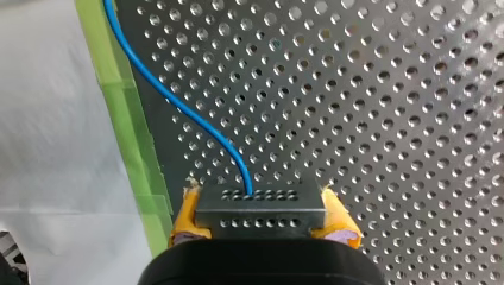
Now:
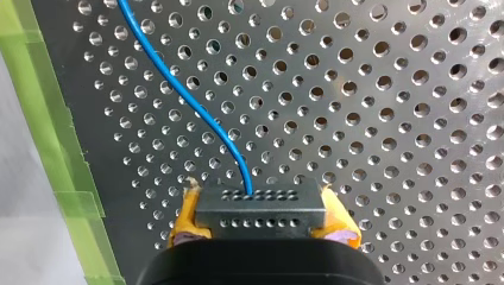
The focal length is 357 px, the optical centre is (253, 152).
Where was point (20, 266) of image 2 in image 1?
[101, 251]
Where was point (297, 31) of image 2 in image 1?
[322, 87]
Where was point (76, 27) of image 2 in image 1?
[161, 79]
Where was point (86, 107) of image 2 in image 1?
[164, 134]
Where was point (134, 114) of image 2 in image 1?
[200, 140]
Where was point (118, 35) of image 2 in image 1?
[192, 85]
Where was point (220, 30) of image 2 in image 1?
[266, 84]
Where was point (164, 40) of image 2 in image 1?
[225, 90]
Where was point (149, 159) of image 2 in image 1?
[208, 173]
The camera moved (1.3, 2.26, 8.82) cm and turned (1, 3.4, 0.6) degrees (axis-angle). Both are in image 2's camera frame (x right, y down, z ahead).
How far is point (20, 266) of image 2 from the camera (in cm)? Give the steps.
Same point in image 1: (101, 251)
Lens distortion: small
Corrected for the turn = (101, 251) rotated by (-1, -3.4, -0.6) degrees = (76, 262)
Shift in x = 76 - 20 = 56 px
Pixels from centre = 76 - 253 = -177 px
Depth = (focal length * move right - pixels from centre * move ahead) / shift = (357 * 1.3 - (-177) * 8.82) / 56 = (464.1 - (-1561.14)) / 56 = 2025.24 / 56 = 36.2 cm
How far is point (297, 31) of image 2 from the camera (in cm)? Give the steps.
Same point in image 1: (322, 87)
Lens distortion: small
Corrected for the turn = (322, 87) rotated by (-1, -3.4, -0.6) degrees = (299, 93)
Shift in y = 93 - 31 = 62 px
Pixels from centre = 93 - 152 = -59 px
Depth = (focal length * move down - pixels from centre * move ahead) / shift = (357 * 2.26 - (-59) * 8.82) / 62 = (806.82 - (-520.38)) / 62 = 1327.2 / 62 = 21.4 cm
